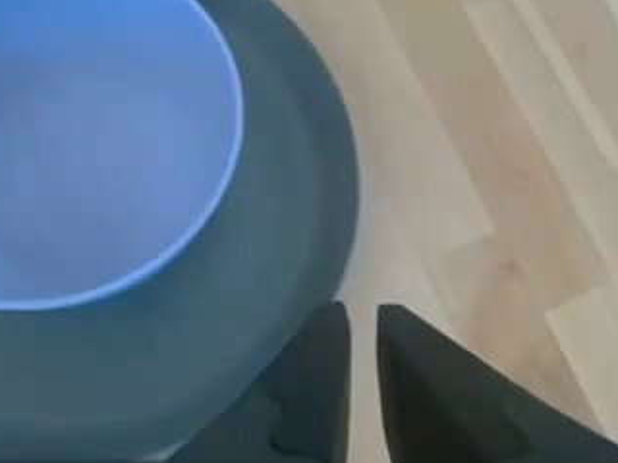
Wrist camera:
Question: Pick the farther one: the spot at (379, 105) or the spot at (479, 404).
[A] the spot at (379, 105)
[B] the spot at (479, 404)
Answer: [A] the spot at (379, 105)

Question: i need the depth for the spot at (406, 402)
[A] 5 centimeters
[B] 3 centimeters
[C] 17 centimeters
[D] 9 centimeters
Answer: [D] 9 centimeters

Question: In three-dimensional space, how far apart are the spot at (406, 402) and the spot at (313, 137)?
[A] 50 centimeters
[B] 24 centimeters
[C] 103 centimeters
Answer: [B] 24 centimeters

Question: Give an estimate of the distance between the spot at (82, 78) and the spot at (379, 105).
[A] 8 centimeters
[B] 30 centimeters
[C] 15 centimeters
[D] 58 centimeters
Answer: [C] 15 centimeters

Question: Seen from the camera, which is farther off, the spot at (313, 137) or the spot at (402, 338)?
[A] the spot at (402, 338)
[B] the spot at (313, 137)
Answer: [B] the spot at (313, 137)

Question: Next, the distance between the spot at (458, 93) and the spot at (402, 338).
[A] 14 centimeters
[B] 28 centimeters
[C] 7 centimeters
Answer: [B] 28 centimeters

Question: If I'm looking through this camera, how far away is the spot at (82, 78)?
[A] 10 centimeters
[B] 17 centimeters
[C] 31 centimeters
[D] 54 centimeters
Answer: [C] 31 centimeters

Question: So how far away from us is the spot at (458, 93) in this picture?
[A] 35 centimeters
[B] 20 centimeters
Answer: [A] 35 centimeters

